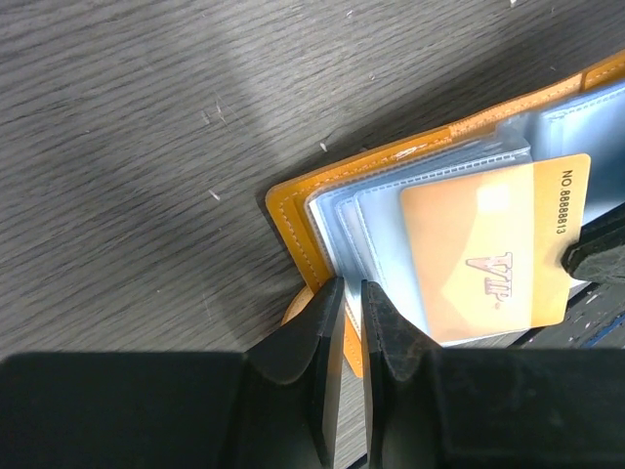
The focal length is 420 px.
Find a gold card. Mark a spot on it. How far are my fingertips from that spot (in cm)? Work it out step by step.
Where the fingertips would meet: pixel (348, 287), depth ≈ 14.9 cm
Gold card: pixel (493, 220), depth ≈ 12.9 cm
Ahead = object depth - fingertip depth = 12.9 - 14.9 = -2.0 cm
Right of the fingertips ≈ 4.5 cm
Down from the fingertips ≈ -2.3 cm
Straight-line distance = sqrt(ahead^2 + right^2 + down^2) = sqrt((-2.0)^2 + 4.5^2 + (-2.3)^2) = 5.4 cm
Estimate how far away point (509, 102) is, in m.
0.116
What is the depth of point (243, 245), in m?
0.129
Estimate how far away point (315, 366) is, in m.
0.076
